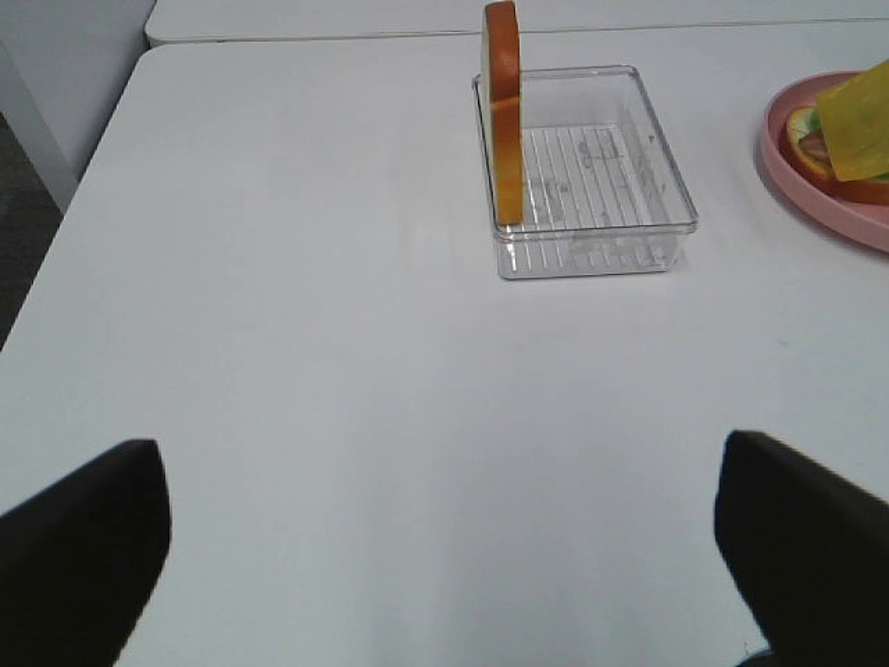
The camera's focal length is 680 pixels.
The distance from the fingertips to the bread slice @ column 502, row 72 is 14 inches.
